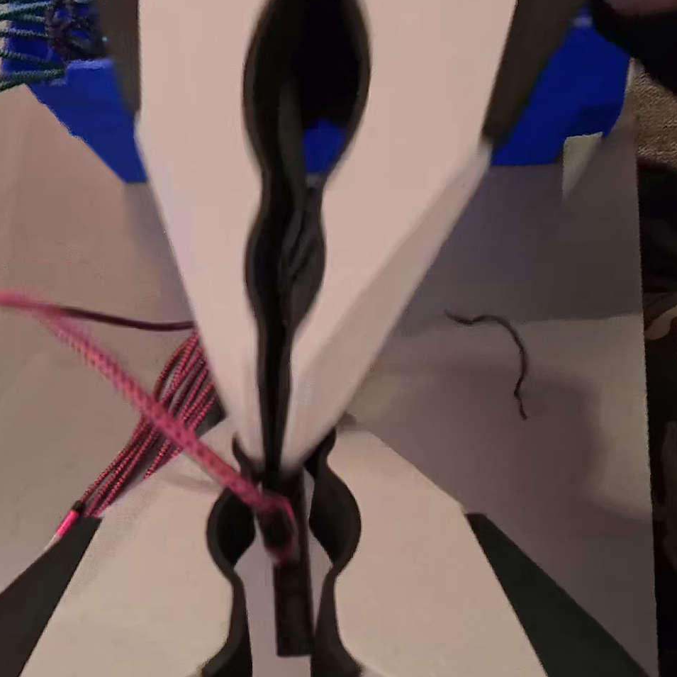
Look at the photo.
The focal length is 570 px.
[request] what depth is the spot at (311, 434) at
I need it in cm. No need to be exact. Spell it out.
[reply] eleven centimetres
[request] how far away is the spot at (118, 47) from the camera in this shot
I need it in cm. No need to be exact. Spell it out.
[reply] ten centimetres
[request] Let me check the distance from the spot at (505, 130) to the spot at (606, 186). I need it in cm. No need to be exact. Spell it out.
[reply] twenty-nine centimetres
